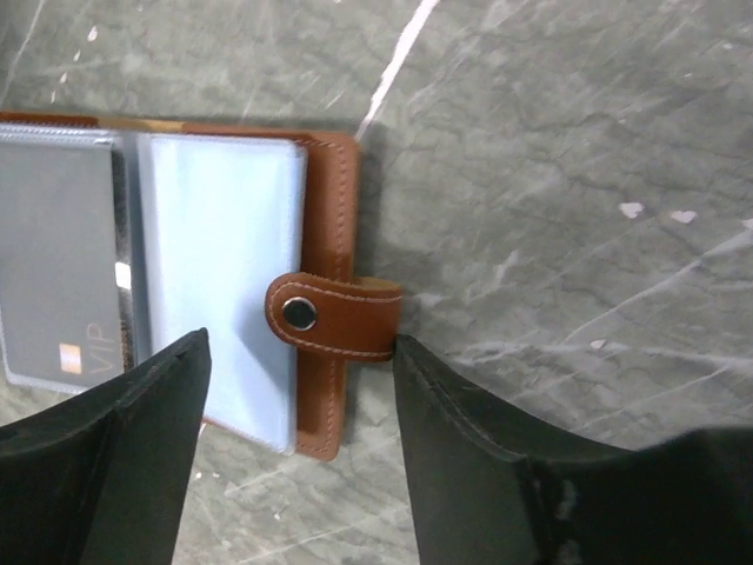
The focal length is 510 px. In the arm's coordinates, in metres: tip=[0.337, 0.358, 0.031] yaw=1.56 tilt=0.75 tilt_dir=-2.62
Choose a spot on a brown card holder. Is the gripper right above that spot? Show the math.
Brown card holder: at (332, 311)
Where the gripper would land: (299, 344)
Error right in the image ≈ 0.012 m
Error up in the image ≈ 0.012 m
Image right, in the arm's axes = (cos(yaw), sin(yaw)) = (cos(1.56), sin(1.56)) = (0.011, 1.000)
Image up, in the arm's axes = (-sin(yaw), cos(yaw)) = (-1.000, 0.011)
Move = error right × image right + error up × image up = 0.012 × (0.011, 1.000) + 0.012 × (-1.000, 0.011) = (-0.012, 0.012) m
New position = tip + move = (0.337, 0.358) + (-0.012, 0.012) = (0.325, 0.370) m
Length of the move = √((-0.012)² + 0.012²) = 0.017 m
Lined up (within 0.02 m)? 0.017 < 0.02, so yes
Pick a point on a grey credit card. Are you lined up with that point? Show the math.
Grey credit card: at (51, 171)
Where the gripper would land: (299, 344)
Error right in the image ≈ -0.085 m
Error up in the image ≈ 0.049 m
Image right, in the arm's axes = (cos(yaw), sin(yaw)) = (cos(1.56), sin(1.56)) = (0.011, 1.000)
Image up, in the arm's axes = (-sin(yaw), cos(yaw)) = (-1.000, 0.011)
Move = error right × image right + error up × image up = -0.085 × (0.011, 1.000) + 0.049 × (-1.000, 0.011) = (-0.050, -0.084) m
New position = tip + move = (0.337, 0.358) + (-0.050, -0.084) = (0.287, 0.274) m
Length of the move = √((-0.050)² + (-0.084)²) = 0.098 m
Lined up (within 0.02 m)? 0.098 ≥ 0.02, so no
